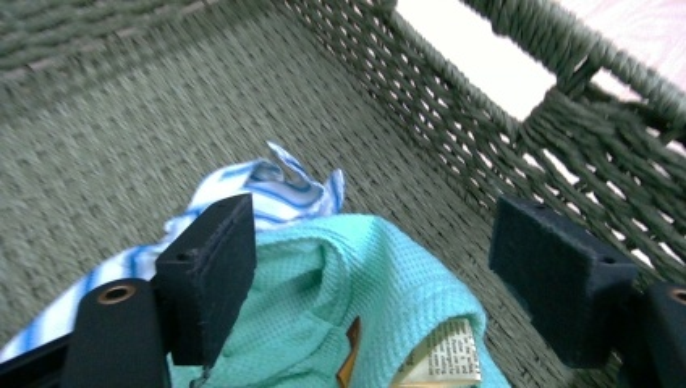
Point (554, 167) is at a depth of 14.2 centimetres.
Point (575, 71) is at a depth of 11.1 centimetres.
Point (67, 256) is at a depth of 18.2 centimetres.
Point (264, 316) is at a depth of 15.7 centimetres.
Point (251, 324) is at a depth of 15.6 centimetres.
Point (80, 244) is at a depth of 18.4 centimetres.
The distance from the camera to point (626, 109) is 10.6 centimetres.
